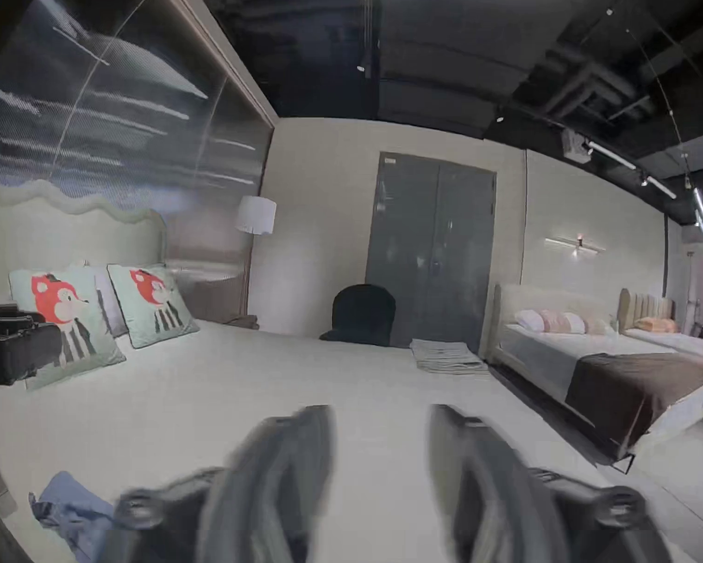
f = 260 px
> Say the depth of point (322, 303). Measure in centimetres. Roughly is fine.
288 cm
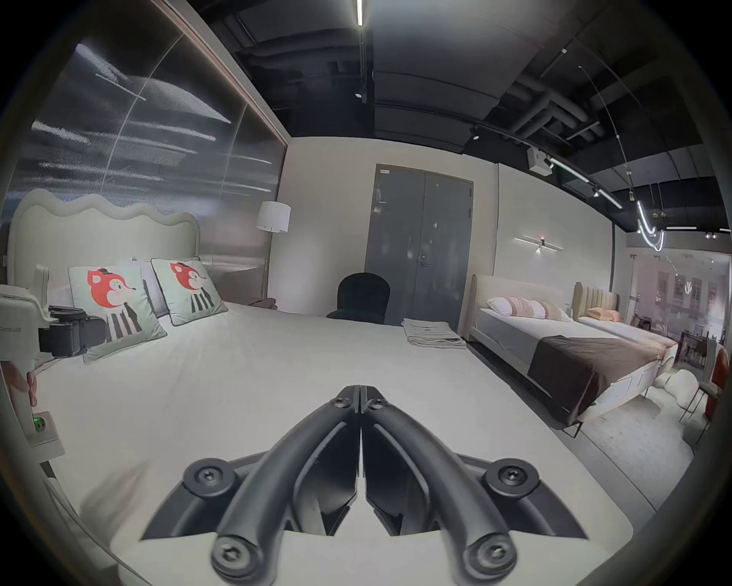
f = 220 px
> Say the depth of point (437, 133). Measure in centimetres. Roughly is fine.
227 cm
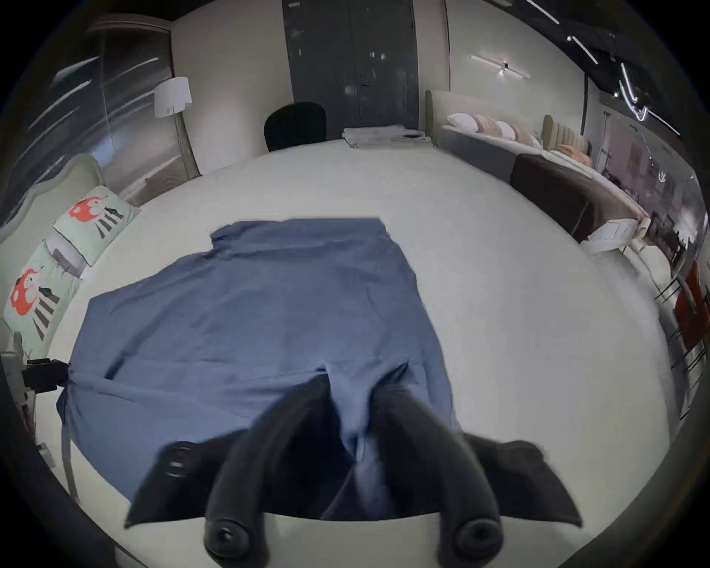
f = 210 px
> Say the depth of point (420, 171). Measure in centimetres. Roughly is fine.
44 cm
